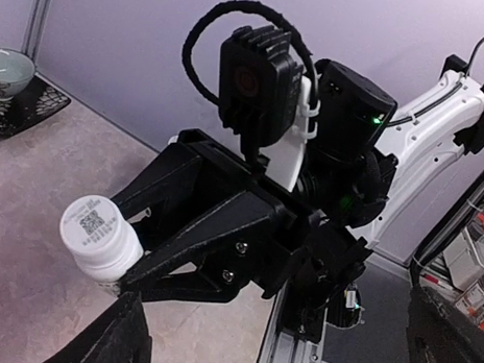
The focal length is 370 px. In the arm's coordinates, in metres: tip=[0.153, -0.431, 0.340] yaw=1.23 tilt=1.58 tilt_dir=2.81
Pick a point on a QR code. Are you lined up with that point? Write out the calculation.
QR code: pixel (92, 221)
Spot straight below the gripper: below the picture
Error right in the picture ≈ -0.062 m
Error up in the picture ≈ 0.035 m
Picture right, in the arm's axes = (cos(yaw), sin(yaw)) = (cos(1.23), sin(1.23)) = (0.334, 0.942)
Picture up, in the arm's axes = (-sin(yaw), cos(yaw)) = (-0.942, 0.334)
Move = error right × picture right + error up × picture up = -0.062 × (0.334, 0.942) + 0.035 × (-0.942, 0.334) = (-0.054, -0.047) m
Target = tip + move = (0.153, -0.431) + (-0.054, -0.047) = (0.099, -0.478) m
Distance to move = √((-0.054)² + (-0.047)²) = 0.072 m
Lined up (within 0.02 m)? 0.072 ≥ 0.02, so no
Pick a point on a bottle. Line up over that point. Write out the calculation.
Bottle: pixel (103, 245)
Spot straight below the gripper: below the picture
Error right in the picture ≈ -0.055 m
Error up in the picture ≈ 0.028 m
Picture right, in the arm's axes = (cos(yaw), sin(yaw)) = (cos(1.23), sin(1.23)) = (0.334, 0.942)
Picture up, in the arm's axes = (-sin(yaw), cos(yaw)) = (-0.942, 0.334)
Move = error right × picture right + error up × picture up = -0.055 × (0.334, 0.942) + 0.028 × (-0.942, 0.334) = (-0.045, -0.042) m
Target = tip + move = (0.153, -0.431) + (-0.045, -0.042) = (0.108, -0.473) m
Distance to move = √((-0.045)² + (-0.042)²) = 0.062 m
Lined up already (within 0.02 m)? 0.062 ≥ 0.02, so no
